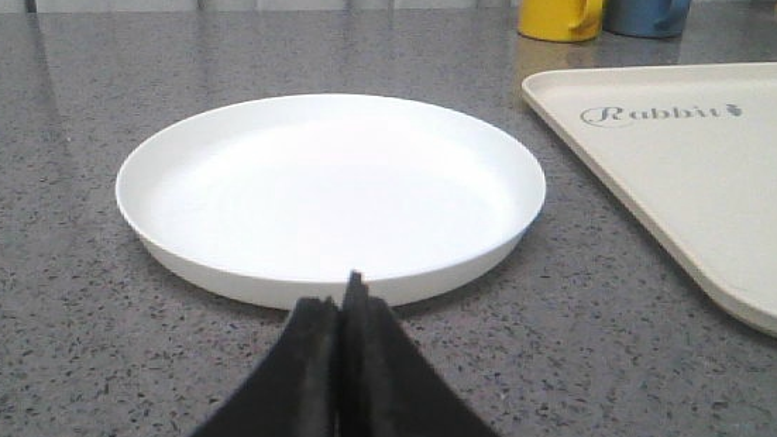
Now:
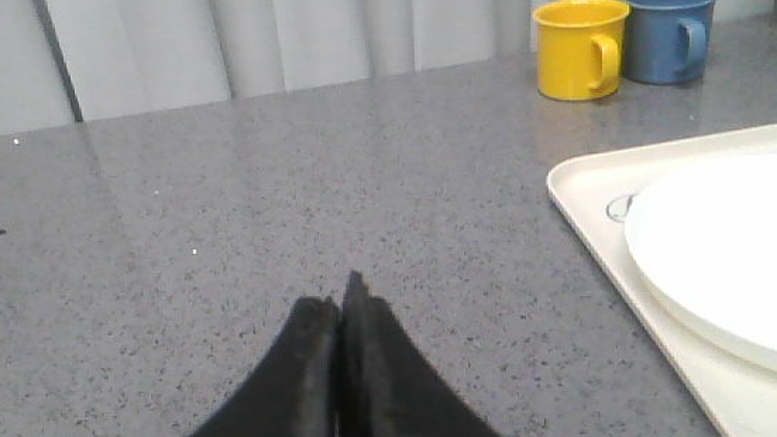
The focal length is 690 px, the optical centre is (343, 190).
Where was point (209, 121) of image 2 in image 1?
[172, 26]
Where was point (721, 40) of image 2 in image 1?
[698, 15]
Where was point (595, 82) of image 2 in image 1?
[577, 20]
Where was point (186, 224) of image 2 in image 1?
[134, 95]
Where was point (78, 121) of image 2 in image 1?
[30, 12]
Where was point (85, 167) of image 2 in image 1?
[31, 46]
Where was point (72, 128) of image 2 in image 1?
[22, 17]
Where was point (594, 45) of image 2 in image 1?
out of view
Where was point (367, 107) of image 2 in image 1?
[340, 31]
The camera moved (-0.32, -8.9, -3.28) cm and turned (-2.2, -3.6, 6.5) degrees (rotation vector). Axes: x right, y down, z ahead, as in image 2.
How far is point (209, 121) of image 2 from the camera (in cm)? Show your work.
Same point in image 1: (172, 26)
Lens distortion: small
Without the rotation = (172, 26) rotated by (2.2, 3.6, -6.5) degrees = (197, 18)
Parallax in y = 18 - 121 = -103 px
Pixels from centre = 18 - 190 = -172 px
Depth = (focal length × move down - pixels from centre × move ahead) / parallax = (690 × (-8.9) - (-172) × (-3.28)) / (-103) = (-6141 - 564.16) / (-103) = -6705.16 / (-103) = 65.1 cm
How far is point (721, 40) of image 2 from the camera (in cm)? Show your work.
Same point in image 1: (698, 15)
Lens distortion: small
Without the rotation = (698, 15) rotated by (2.2, 3.6, -6.5) degrees = (734, -64)
Parallax in y = -64 - 40 = -104 px
Pixels from centre = -64 - 190 = -254 px
Depth = (focal length × move down - pixels from centre × move ahead) / parallax = (690 × (-8.9) - (-254) × (-3.28)) / (-104) = (-6141 - 833.12) / (-104) = -6974.12 / (-104) = 67.1 cm
